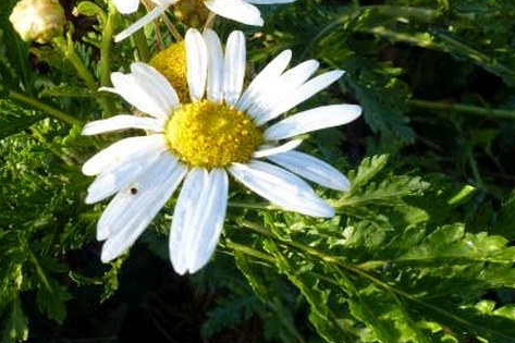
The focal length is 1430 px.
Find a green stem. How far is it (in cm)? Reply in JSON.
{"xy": [107, 46], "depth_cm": 28.6}
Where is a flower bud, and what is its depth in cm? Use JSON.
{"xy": [37, 17], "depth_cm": 28.7}
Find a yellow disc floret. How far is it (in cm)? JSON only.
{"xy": [211, 134], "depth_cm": 27.0}
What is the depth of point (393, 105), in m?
0.38
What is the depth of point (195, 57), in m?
0.28
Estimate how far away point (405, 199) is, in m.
0.29
